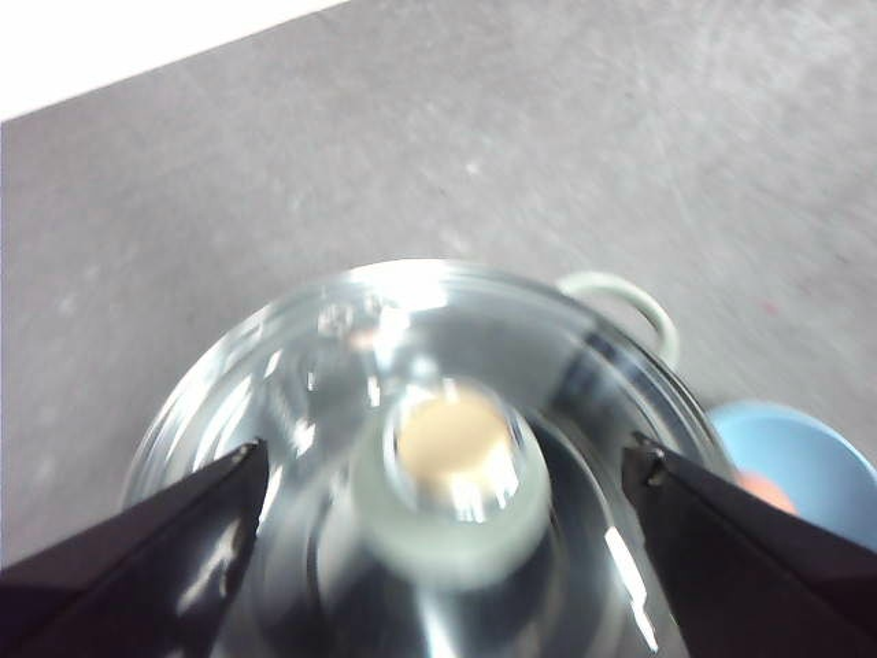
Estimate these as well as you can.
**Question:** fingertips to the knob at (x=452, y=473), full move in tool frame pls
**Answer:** 0.1 centimetres right, 4.0 centimetres down, 5.4 centimetres forward

